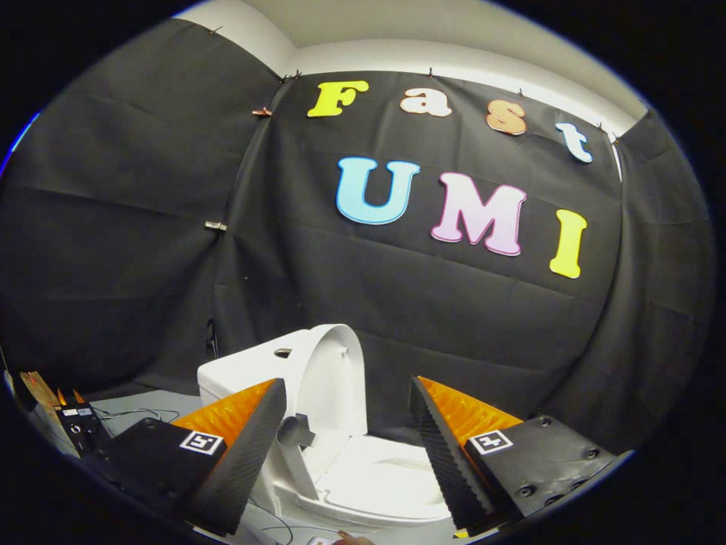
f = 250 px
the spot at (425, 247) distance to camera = 84.4 cm
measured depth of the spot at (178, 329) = 83.2 cm
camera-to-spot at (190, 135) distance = 69.3 cm
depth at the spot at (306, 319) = 90.8 cm
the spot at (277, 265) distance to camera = 93.4 cm
